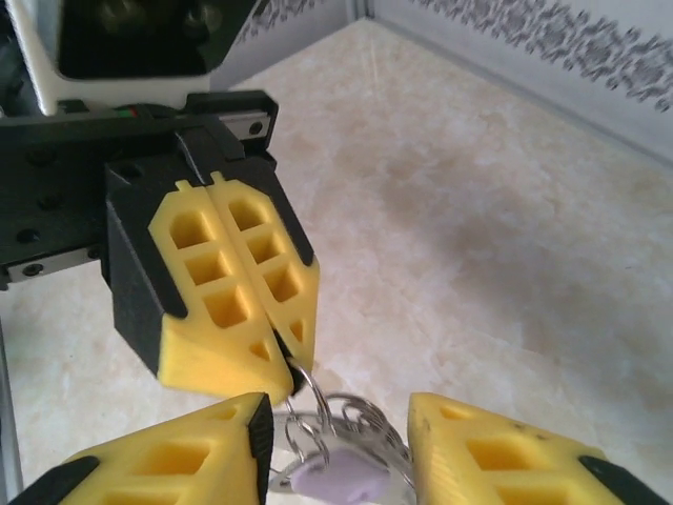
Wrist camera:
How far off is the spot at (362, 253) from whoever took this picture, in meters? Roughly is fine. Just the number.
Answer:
0.46
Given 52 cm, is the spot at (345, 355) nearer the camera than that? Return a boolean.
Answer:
true
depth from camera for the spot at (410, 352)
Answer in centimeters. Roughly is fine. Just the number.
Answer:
38
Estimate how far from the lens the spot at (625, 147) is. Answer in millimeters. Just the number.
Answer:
477
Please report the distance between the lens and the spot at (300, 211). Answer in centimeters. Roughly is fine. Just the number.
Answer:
51
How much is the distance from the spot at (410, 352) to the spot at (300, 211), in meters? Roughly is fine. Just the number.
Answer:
0.22
